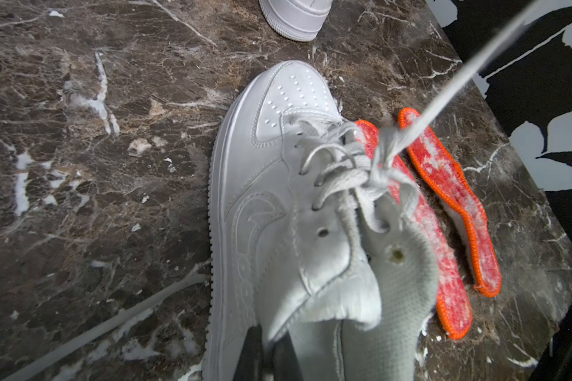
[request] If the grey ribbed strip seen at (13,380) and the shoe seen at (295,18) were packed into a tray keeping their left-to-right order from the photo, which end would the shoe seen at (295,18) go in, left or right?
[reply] Right
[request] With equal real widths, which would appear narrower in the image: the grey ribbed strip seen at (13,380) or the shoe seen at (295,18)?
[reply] The shoe
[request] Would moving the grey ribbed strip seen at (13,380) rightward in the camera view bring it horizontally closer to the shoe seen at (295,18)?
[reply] Yes
